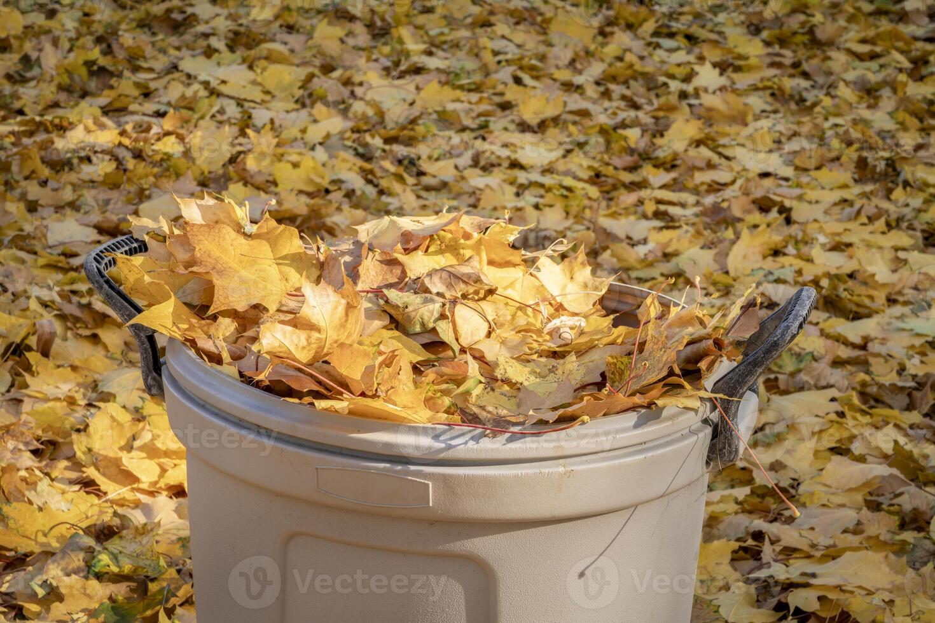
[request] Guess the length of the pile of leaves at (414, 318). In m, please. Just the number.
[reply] 0.58
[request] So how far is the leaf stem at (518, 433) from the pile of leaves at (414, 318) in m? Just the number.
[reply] 0.20
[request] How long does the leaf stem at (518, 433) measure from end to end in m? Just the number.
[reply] 0.13
